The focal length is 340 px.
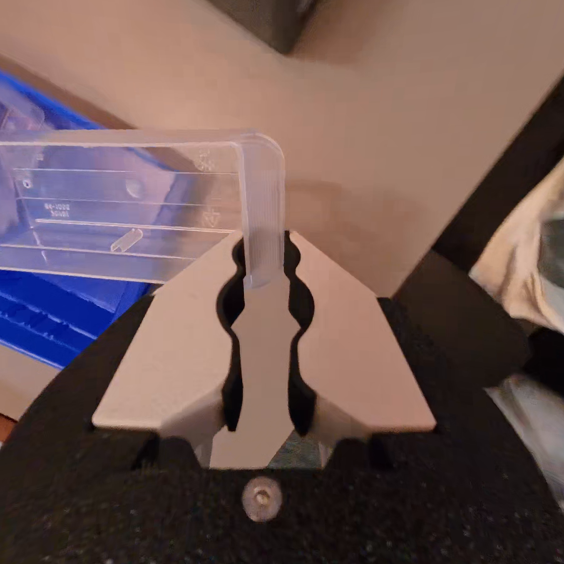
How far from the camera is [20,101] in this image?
0.964ft

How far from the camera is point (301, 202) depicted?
360 millimetres

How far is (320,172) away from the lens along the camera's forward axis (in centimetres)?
35.1

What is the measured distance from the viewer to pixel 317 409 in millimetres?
71

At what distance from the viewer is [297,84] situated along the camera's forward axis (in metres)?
0.324

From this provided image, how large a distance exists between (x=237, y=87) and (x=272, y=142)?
0.261m

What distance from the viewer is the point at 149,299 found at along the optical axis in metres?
0.093

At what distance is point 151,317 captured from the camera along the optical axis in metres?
0.087

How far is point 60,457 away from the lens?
0.058m

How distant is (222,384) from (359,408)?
0.093 feet

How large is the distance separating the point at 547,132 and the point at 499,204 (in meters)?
0.089

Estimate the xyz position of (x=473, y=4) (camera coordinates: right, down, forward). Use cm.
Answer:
(17.3, -25.6, 30.7)

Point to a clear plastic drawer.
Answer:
[82, 202]

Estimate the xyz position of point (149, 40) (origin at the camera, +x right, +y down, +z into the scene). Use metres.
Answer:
(-0.131, -0.234, 0.308)

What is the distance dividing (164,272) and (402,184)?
0.937ft
